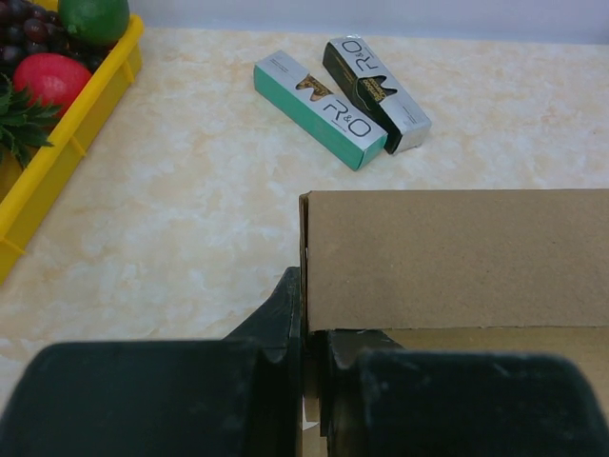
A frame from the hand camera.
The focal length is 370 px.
Input: What's nearer the camera in this picture, the spot at pixel [68, 339] or the spot at pixel [587, 199]?
1) the spot at pixel [587, 199] 2) the spot at pixel [68, 339]
Output: 1)
Input: What's nearer the camera in this picture, the spot at pixel [110, 26] or the spot at pixel [577, 193]?
1) the spot at pixel [110, 26] 2) the spot at pixel [577, 193]
Output: 2)
Input: What's nearer the camera in this picture, the spot at pixel [429, 308] or the spot at pixel [425, 89]?
1) the spot at pixel [429, 308] 2) the spot at pixel [425, 89]
Output: 1)
Input: From the viewpoint of this shot, is the spot at pixel [53, 51] under 90 centimeters away?
1) Yes 2) No
Output: 1)
Input: what is distance between the spot at pixel [429, 308] and the spot at pixel [110, 26]
1) 23.2 centimeters 2) 47.6 centimeters
Output: 2)
Input: Length of the straight line joining the spot at pixel [577, 193] and the spot at pixel [68, 339]?
1) 39.0 centimeters 2) 26.4 centimeters 3) 57.5 centimeters 4) 17.9 centimeters
Output: 1)
